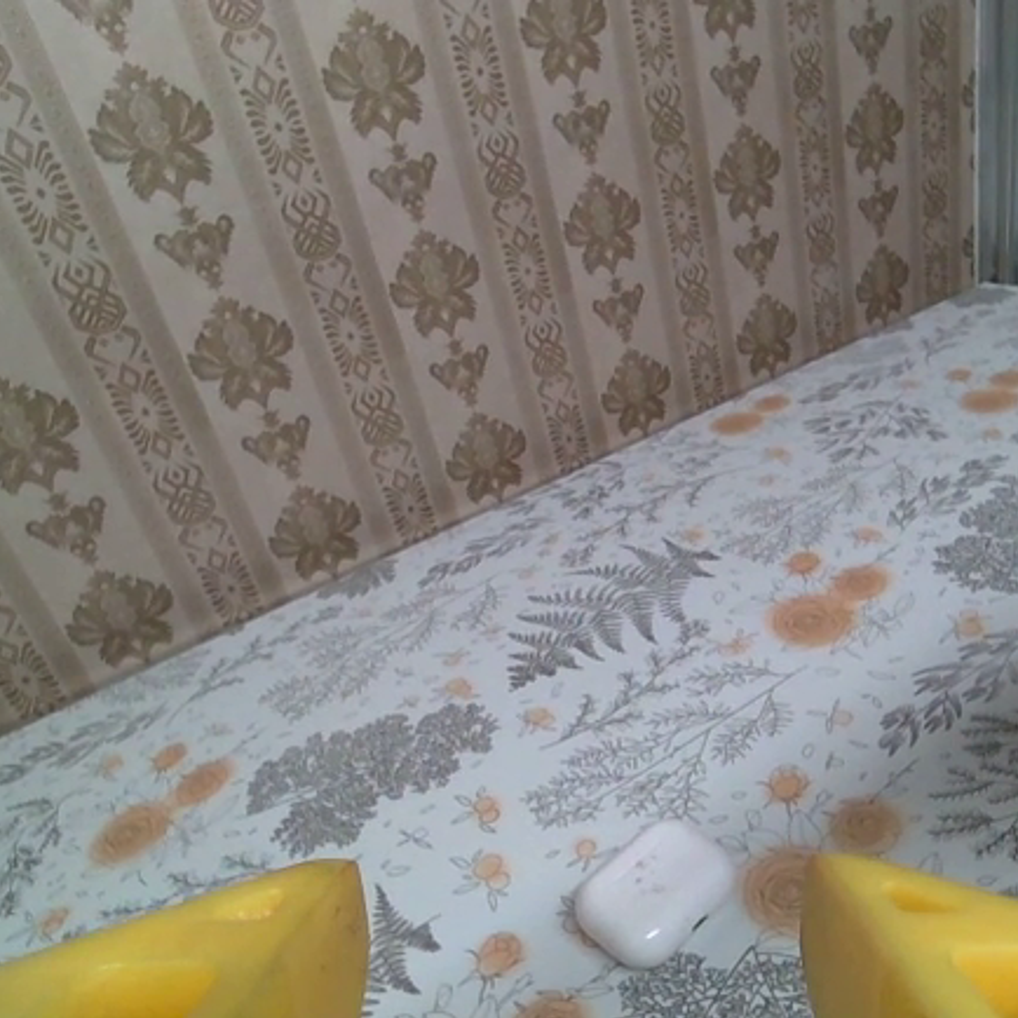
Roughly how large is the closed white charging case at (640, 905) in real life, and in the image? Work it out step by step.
Physical size ≈ 5.7 cm
Opposite edges: (600, 946), (708, 838)
Size in the image = √((708 - 600)² + (946 - 838)²) = 153 px
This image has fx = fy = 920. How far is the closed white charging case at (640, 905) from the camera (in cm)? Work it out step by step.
Depth = focal length × physical size / size in the image = 920 × 5.7 / 153 = 34.3 cm
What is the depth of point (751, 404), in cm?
74.0
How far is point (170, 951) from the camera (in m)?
0.070
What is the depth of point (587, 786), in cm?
41.9
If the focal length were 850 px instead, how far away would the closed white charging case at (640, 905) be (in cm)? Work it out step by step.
Depth = focal length × physical size / size in the image = 850 × 5.7 / 153 = 31.7 cm
